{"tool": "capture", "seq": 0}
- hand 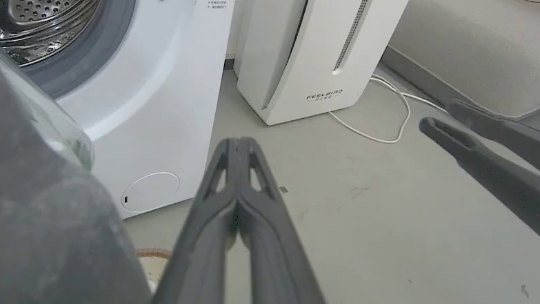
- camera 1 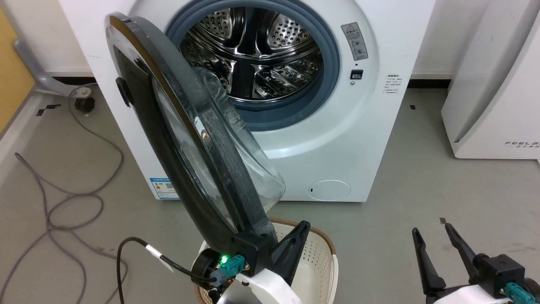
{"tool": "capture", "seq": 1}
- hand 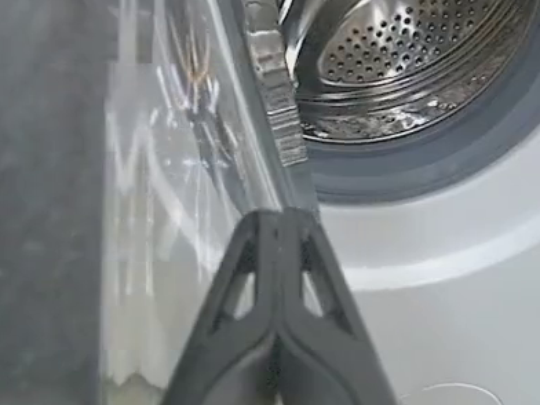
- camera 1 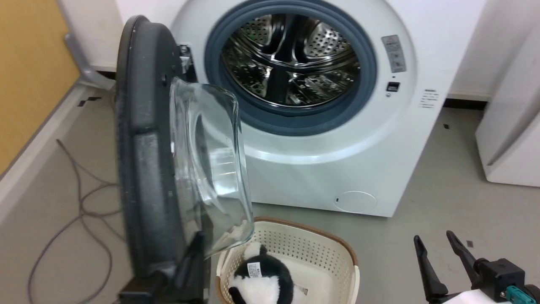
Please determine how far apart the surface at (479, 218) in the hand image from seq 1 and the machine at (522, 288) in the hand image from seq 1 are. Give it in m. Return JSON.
{"result_m": 0.079}
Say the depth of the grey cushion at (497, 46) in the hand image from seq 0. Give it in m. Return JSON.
{"result_m": 1.022}
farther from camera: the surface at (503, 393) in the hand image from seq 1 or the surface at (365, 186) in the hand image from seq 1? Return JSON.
{"result": "surface at (503, 393) in the hand image from seq 1"}
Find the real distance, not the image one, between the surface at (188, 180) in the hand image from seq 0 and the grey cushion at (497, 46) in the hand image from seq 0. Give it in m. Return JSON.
{"result_m": 0.998}
